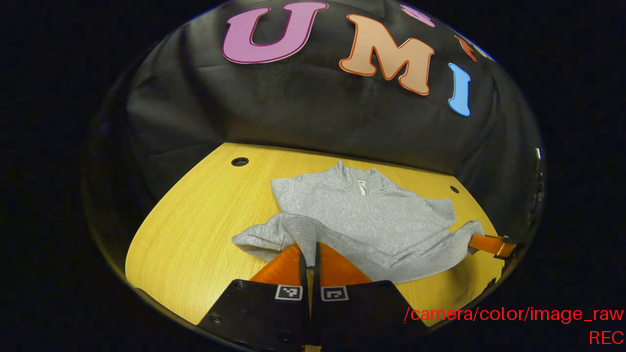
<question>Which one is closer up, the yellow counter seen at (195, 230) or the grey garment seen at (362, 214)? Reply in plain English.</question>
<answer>Of the yellow counter seen at (195, 230) and the grey garment seen at (362, 214), nearest the camera position is the yellow counter.</answer>
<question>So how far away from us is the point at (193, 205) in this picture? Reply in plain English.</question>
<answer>In this image, the depth of the point at (193, 205) is roughly 259 mm.</answer>
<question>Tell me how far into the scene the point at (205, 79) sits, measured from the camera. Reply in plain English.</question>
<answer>The point at (205, 79) sits 325 mm from the camera.</answer>
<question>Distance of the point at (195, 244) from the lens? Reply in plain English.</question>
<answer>The image puts the point at (195, 244) at a depth of 190 mm.</answer>
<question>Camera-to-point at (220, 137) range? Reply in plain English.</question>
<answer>Seen from the camera, the point at (220, 137) lies at a depth of 502 mm.</answer>
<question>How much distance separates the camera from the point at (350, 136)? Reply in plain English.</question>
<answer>By my estimate, the point at (350, 136) is 477 mm from the camera.</answer>
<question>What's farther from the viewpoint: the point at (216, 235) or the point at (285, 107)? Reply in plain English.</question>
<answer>Seen from the camera, of the point at (216, 235) and the point at (285, 107) the further one is the point at (285, 107).</answer>
